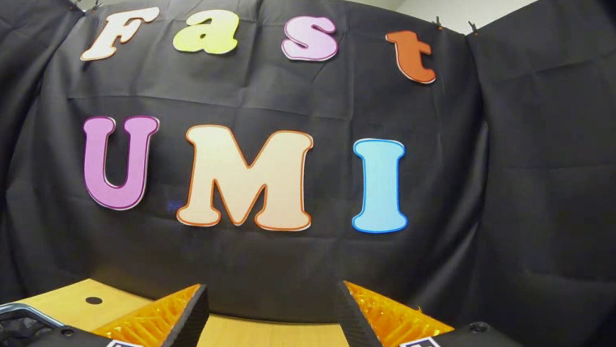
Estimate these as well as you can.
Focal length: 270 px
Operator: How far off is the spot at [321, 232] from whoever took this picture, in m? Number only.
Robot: 0.706
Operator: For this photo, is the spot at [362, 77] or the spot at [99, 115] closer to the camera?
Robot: spot at [99, 115]
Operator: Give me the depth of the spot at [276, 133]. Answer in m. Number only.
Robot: 0.725
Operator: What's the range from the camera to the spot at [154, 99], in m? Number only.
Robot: 0.647
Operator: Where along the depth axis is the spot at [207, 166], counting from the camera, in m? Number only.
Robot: 0.654
